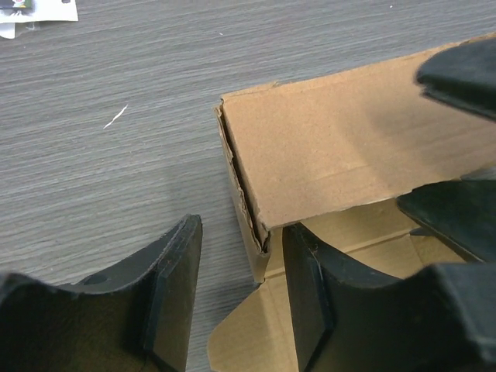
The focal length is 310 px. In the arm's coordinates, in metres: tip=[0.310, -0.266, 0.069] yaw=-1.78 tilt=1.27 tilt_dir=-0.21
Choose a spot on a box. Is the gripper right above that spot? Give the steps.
Box: at (322, 151)
Spot straight below the gripper: (241, 224)
Gap right in the image ≈ 0.027 m
Gap up in the image ≈ 0.011 m
Image right, in the arm's axes = (cos(yaw), sin(yaw)) = (cos(-1.78), sin(-1.78)) = (-0.208, -0.978)
Image up, in the arm's axes = (-sin(yaw), cos(yaw)) = (0.978, -0.208)
Move = gap right × image right + gap up × image up = 0.027 × (-0.208, -0.978) + 0.011 × (0.978, -0.208) = (0.005, -0.029) m
New position = tip + move = (0.310, -0.266) + (0.005, -0.029) = (0.315, -0.295) m
Length of the move = √(0.005² + (-0.029)²) = 0.029 m
Lined up (within 0.02 m)? 0.029 ≥ 0.02, so no
